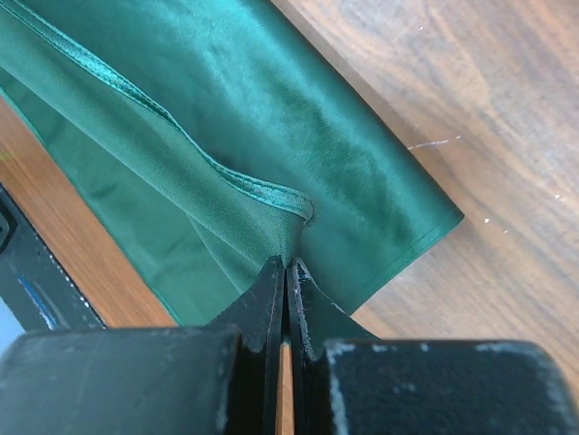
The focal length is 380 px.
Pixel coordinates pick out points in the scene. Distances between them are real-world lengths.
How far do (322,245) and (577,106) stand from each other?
0.16 m

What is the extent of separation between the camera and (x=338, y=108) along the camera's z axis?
0.24 metres

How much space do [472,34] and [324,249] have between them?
154 mm

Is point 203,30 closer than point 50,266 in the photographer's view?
Yes

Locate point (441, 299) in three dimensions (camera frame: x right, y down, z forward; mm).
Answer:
(99, 53, 245)

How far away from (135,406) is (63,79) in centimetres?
30.5

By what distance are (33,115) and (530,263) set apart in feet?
1.42

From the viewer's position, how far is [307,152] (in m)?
0.25

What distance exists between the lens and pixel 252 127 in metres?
0.27

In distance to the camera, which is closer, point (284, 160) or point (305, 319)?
point (305, 319)

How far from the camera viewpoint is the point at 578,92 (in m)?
0.20

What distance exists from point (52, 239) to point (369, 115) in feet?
1.13

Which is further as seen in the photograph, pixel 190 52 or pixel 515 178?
pixel 190 52

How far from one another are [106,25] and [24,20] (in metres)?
0.06

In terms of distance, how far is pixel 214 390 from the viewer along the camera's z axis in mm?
32

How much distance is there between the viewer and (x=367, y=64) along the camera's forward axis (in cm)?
23.5

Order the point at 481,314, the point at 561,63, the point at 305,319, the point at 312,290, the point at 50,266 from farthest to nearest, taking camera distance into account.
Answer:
the point at 50,266 → the point at 481,314 → the point at 561,63 → the point at 312,290 → the point at 305,319

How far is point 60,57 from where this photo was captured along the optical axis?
0.889 ft

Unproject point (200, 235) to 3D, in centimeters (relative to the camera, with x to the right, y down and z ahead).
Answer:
(-7.1, 1.5, 30.4)

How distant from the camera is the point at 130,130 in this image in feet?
0.87

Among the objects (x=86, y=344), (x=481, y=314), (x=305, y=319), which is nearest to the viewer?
(x=86, y=344)

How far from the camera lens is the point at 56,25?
291mm

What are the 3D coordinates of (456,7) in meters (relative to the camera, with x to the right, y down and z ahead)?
(0.093, -0.117, 0.210)
